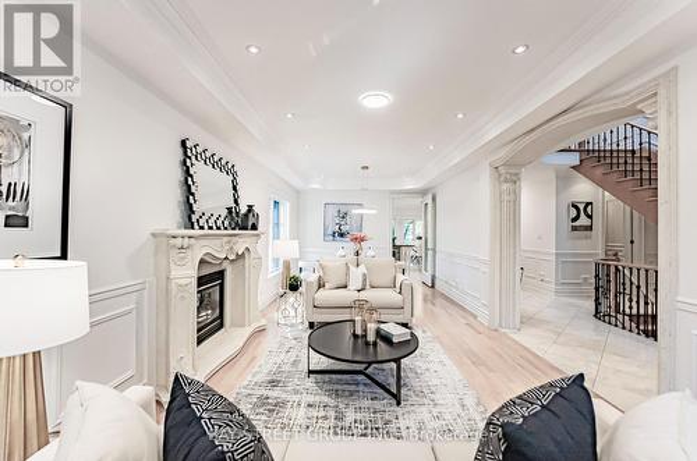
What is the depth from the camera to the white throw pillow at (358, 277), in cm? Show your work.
Opposite edges: (357, 266), (357, 291)
Actual size parallel to the image plane ≈ 34.4 cm
Size in the image = 291 - 266 = 25 px
Focal length ≈ 340 px
Distance = focal length · actual size / size in the image = 340 · 34.4 / 25 = 467.8 cm
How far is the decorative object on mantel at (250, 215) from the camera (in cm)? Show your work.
Opposite edges: (249, 204), (249, 230)
Actual size parallel to the image plane ≈ 33.8 cm
Size in the image = 230 - 204 = 26 px
Distance = focal length · actual size / size in the image = 340 · 33.8 / 26 = 442.0 cm
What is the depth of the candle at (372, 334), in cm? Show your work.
Opposite edges: (371, 322), (371, 344)
Actual size parallel to the image plane ≈ 19.3 cm
Size in the image = 344 - 322 = 22 px
Distance = focal length · actual size / size in the image = 340 · 19.3 / 22 = 298.3 cm
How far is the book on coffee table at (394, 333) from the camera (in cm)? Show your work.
Opposite edges: (377, 326), (410, 338)
Actual size parallel to the image plane ≈ 30.6 cm
Size in the image = √((410 - 377)² + (338 - 326)²) = 35 px
Distance = focal length · actual size / size in the image = 340 · 30.6 / 35 = 297.3 cm
